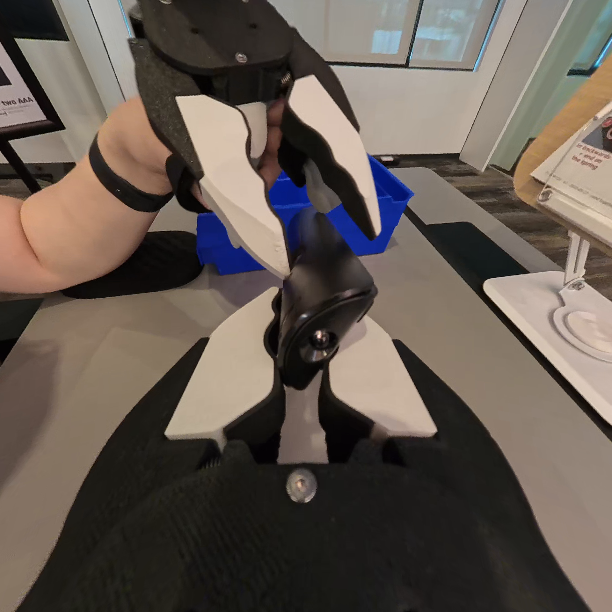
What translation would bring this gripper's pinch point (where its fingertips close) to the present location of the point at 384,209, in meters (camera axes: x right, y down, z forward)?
(0.108, -0.125, 0.206)

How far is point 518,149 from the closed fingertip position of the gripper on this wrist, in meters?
3.83

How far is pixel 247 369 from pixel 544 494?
11.22 inches

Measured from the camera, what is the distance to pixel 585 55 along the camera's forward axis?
2565 millimetres

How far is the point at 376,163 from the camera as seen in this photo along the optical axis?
414mm

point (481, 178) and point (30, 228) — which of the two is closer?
point (30, 228)

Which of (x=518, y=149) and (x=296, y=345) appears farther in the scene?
(x=518, y=149)

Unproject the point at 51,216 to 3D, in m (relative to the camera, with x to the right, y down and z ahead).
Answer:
(-0.241, -0.085, 0.243)

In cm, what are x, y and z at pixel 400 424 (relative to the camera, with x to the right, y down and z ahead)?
(2.4, 3.0, 6.5)

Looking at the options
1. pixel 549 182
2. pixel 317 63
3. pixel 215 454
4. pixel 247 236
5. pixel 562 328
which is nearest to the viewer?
pixel 215 454

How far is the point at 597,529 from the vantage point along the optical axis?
197 mm

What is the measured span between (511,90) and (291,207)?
336.6 cm

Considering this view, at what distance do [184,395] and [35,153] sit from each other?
10.384 ft

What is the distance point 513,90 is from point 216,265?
3.41 metres

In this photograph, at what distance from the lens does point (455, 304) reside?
1.160 feet

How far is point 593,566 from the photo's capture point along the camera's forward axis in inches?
7.21

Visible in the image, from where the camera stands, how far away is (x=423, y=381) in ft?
0.25

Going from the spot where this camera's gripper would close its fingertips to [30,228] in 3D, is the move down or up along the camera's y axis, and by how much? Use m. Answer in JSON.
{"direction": "up", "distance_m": 0.068}

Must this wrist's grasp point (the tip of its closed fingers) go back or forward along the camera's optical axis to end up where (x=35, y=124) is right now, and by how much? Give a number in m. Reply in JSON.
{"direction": "forward", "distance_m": 0.459}

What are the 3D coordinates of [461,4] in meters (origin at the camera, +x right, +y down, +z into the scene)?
(1.300, -2.516, 2.144)

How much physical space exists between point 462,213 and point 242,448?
24.44 inches

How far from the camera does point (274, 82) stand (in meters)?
0.13

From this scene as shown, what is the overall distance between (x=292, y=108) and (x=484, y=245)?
457 millimetres

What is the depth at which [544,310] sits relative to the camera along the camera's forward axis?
346 mm

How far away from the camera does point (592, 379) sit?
0.916 ft

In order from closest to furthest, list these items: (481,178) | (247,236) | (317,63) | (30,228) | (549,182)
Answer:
1. (247,236)
2. (317,63)
3. (30,228)
4. (549,182)
5. (481,178)

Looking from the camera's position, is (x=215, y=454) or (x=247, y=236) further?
(x=247, y=236)
